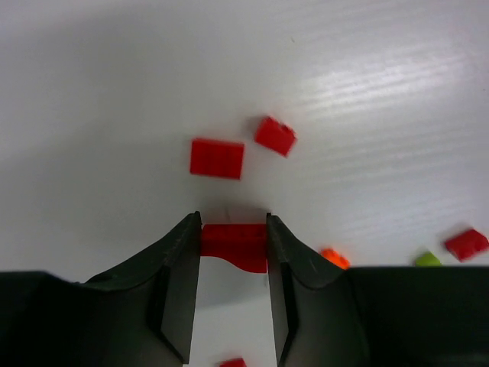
[request] I'm curious how wide the small red plastic brick located at (273, 135) is. Use m. Tell me briefly.
[reply] For the small red plastic brick located at (273, 135), the width is 0.016 meters.
[request] How much distance separates the camera from the small red plastic brick located at (273, 135) (m)? Tell me briefly.
[reply] The small red plastic brick located at (273, 135) appears at a camera distance of 0.127 meters.
